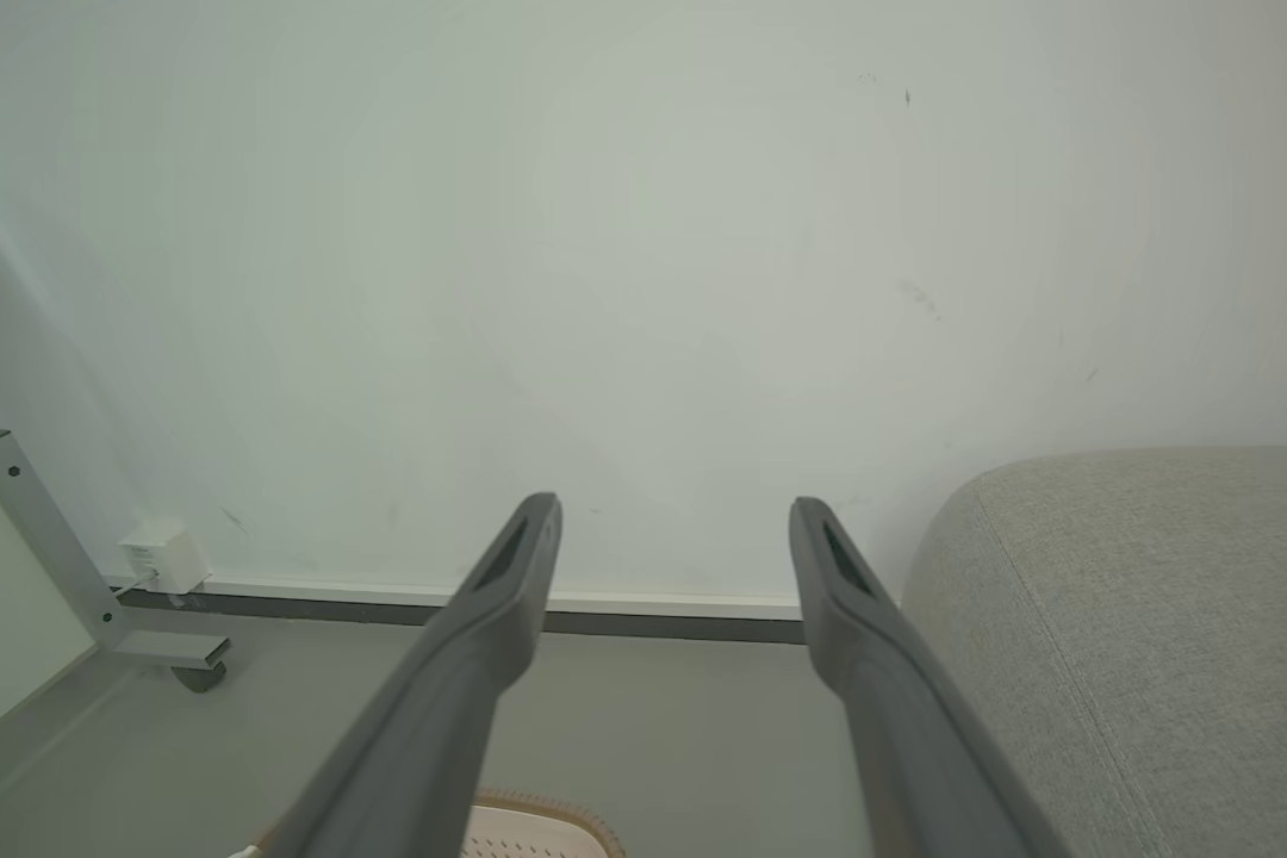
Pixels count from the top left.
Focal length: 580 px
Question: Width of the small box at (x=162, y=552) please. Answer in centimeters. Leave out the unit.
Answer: 9.9

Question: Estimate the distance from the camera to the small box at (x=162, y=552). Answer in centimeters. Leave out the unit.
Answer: 80.8

